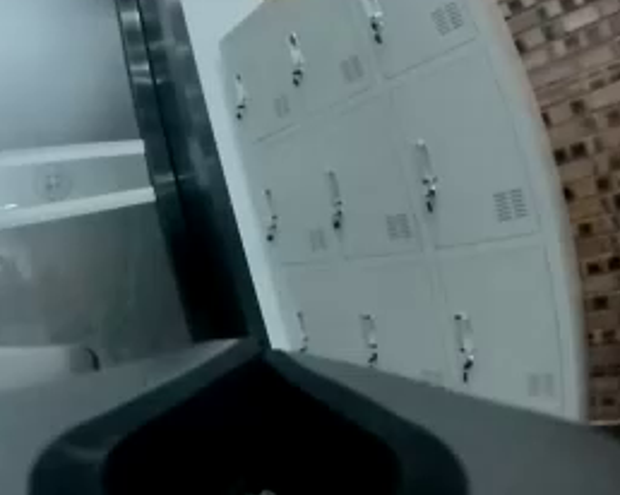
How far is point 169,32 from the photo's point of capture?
3.623 ft

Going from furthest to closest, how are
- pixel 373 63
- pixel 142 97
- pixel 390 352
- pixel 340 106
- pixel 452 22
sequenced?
pixel 142 97, pixel 390 352, pixel 340 106, pixel 373 63, pixel 452 22

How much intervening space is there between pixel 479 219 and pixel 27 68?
4.809ft

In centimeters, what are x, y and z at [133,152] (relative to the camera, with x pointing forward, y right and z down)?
(119.2, -64.6, -32.6)

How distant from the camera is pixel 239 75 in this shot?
1.182m

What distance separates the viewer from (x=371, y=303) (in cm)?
110.1

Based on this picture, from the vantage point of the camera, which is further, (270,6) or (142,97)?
(142,97)

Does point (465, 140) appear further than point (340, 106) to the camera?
No

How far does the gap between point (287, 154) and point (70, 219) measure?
0.745 metres

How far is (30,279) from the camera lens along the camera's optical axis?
3.065ft

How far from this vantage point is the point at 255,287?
4.261 feet

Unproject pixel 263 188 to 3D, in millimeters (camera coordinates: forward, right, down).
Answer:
(1264, -165, -205)

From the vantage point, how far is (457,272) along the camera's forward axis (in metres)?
0.904

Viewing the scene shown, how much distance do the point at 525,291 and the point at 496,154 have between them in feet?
1.050

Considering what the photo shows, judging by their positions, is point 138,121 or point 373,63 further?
point 138,121

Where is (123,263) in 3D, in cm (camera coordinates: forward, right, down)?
(115.1, -62.4, 7.6)

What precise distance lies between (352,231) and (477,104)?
493 millimetres

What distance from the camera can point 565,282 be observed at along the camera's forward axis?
2.457 feet

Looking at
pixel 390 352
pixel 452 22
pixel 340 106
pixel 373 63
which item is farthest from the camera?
pixel 390 352

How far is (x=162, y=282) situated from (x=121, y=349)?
10.56 inches

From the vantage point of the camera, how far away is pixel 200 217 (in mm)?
1256

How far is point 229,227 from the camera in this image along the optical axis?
1.221 m

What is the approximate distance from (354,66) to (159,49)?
0.800 metres
